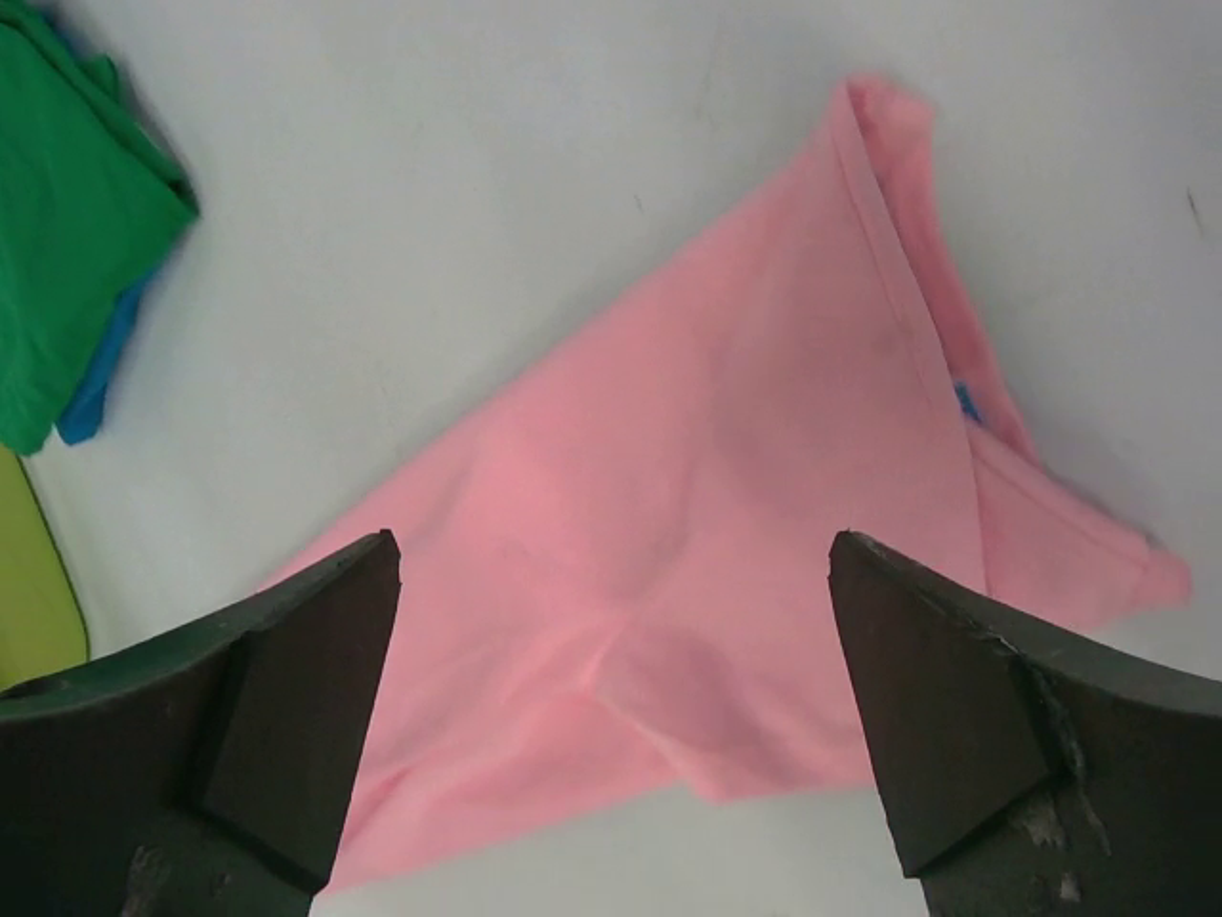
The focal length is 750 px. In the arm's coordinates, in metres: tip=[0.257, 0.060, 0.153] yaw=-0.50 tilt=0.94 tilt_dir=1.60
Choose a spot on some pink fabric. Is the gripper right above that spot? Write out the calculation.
Pink fabric: at (617, 631)
Spot straight below the gripper: (844, 462)
Offset right in the image ≈ -0.097 m
Offset up in the image ≈ -0.081 m
Image right, in the arm's axes = (cos(yaw), sin(yaw)) = (cos(-0.50), sin(-0.50)) = (0.878, -0.479)
Image up, in the arm's axes = (-sin(yaw), cos(yaw)) = (0.479, 0.878)
Move = offset right × image right + offset up × image up = -0.097 × (0.878, -0.479) + (-0.081) × (0.479, 0.878) = (-0.124, -0.025) m
New position = tip + move = (0.257, 0.060) + (-0.124, -0.025) = (0.133, 0.035) m
Length of the move = √((-0.124)² + (-0.025)²) = 0.126 m
Lined up (within 0.02 m)? 0.126 ≥ 0.02, so no
